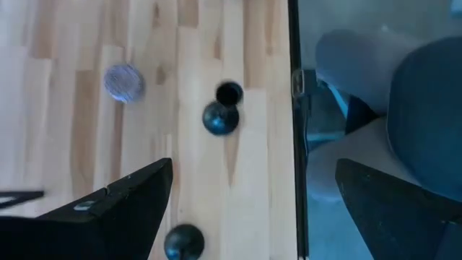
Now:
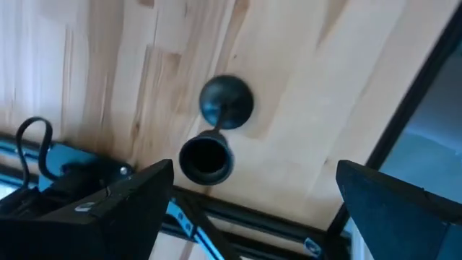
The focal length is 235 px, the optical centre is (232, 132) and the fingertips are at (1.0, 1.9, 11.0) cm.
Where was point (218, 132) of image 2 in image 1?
out of view
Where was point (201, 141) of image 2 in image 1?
out of view
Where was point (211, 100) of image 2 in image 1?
[172, 247]
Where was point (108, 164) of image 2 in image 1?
out of view
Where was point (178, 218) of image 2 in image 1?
out of view
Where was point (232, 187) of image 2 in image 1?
out of view
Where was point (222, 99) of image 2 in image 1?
[179, 245]
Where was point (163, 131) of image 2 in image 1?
out of view
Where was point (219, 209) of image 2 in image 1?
out of view
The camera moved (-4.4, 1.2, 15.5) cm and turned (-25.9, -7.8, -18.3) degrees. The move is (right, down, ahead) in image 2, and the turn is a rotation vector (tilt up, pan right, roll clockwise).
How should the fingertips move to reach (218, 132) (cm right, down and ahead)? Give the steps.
Same point in image 1: out of view, so can't triangulate
Depth by eye ≈ 15.3 cm
Right of the camera = (x - centre x) · depth / focal length = (218 - 232) · 15.3 / 235 = -0.9 cm
Down from the camera = (y - centre y) · depth / focal length = (132 - 132) · 15.3 / 235 = 0.0 cm
Offset = (right, down, depth) - fingertips = (-0.9, 0.0, 15.3) - (1.0, 1.9, 11.0) = (-1.9, -1.9, 4.3) cm
Between the fingers? no
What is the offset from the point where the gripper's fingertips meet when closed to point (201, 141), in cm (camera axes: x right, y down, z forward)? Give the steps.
Same point in image 1: out of view, so can't triangulate
Depth by eye ≈ 13.8 cm
Right of the camera = (x - centre x) · depth / focal length = (201 - 232) · 13.8 / 235 = -1.8 cm
Down from the camera = (y - centre y) · depth / focal length = (141 - 132) · 13.8 / 235 = 0.5 cm
Offset = (right, down, depth) - fingertips = (-1.8, 0.5, 13.8) - (1.0, 1.9, 11.0) = (-2.8, -1.4, 2.8) cm
Between the fingers? no
